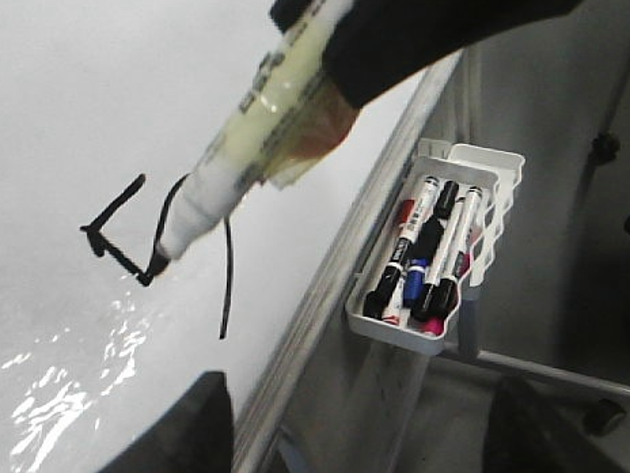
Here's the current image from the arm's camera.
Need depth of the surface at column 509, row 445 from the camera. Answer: From where the picture was taken, the surface at column 509, row 445 is about 9.7 cm away.
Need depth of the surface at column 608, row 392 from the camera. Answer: From where the picture was taken, the surface at column 608, row 392 is about 117.0 cm away.
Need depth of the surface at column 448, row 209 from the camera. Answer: From where the picture was taken, the surface at column 448, row 209 is about 61.1 cm away.
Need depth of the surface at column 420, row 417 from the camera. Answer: From where the picture was taken, the surface at column 420, row 417 is about 122.5 cm away.
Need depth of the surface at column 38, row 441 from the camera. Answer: From where the picture was taken, the surface at column 38, row 441 is about 26.6 cm away.
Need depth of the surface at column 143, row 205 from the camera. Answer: From where the picture was taken, the surface at column 143, row 205 is about 31.9 cm away.
